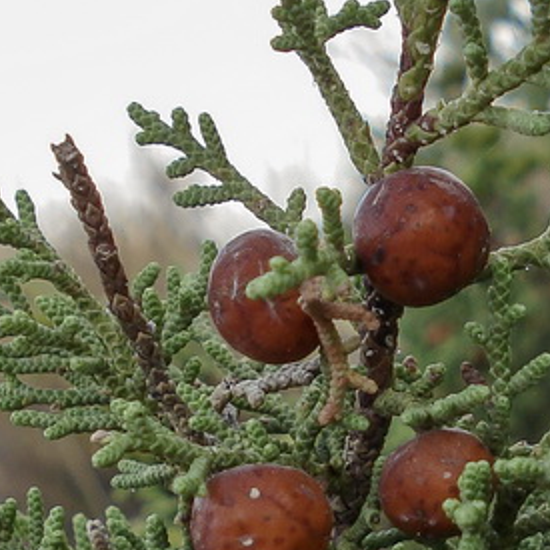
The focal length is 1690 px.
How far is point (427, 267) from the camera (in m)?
0.117
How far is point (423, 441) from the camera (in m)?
0.122
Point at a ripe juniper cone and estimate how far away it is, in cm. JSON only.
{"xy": [261, 527], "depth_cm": 11.4}
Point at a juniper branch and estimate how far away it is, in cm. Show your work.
Pixel: (117, 283)
Edge pixels: (61, 143), (185, 435)
Size in the image = √((185 − 61)² + (435 − 143)²) = 317 px
Actual size ≈ 2.3 cm
Depth = focal length × actual size / size in the image = 1690 × 2.3 / 317 = 12.3 cm
